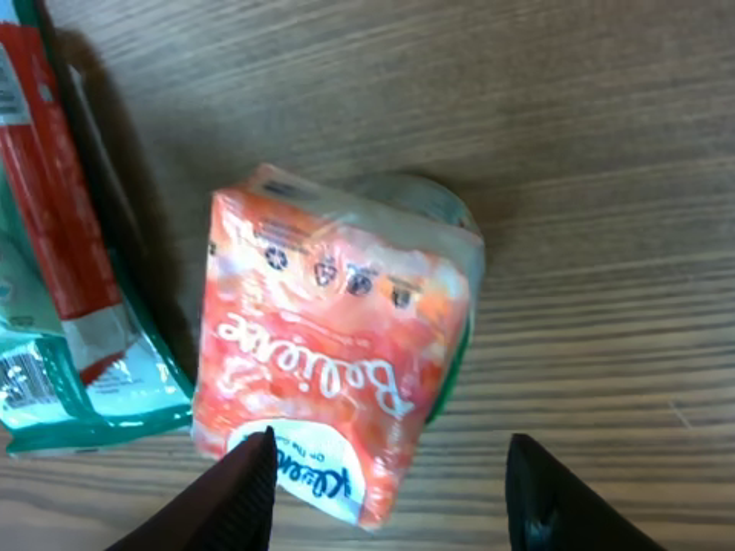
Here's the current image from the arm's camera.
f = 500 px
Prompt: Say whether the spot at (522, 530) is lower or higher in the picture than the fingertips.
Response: lower

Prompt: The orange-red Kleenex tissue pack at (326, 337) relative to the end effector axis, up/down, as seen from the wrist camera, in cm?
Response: 1.8 cm up

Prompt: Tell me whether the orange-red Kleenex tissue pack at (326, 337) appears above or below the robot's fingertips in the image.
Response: above

